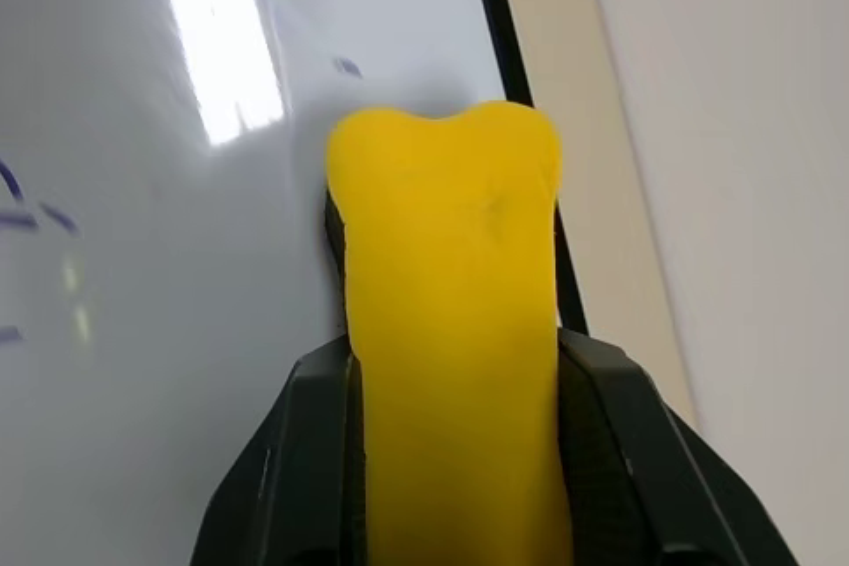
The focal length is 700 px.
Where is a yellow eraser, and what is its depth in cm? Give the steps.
Location: (442, 199)
Opposite edges: (358, 363), (555, 355)
Span in the image = √((555 − 358)² + (363 − 355)²) = 197 px
Real span ≈ 2.5 cm
Distance = focal length × real span / span in the image = 700 × 2.5 / 197 = 8.9 cm
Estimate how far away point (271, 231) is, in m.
0.11
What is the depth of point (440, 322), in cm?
9.0
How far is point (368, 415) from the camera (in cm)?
8.7
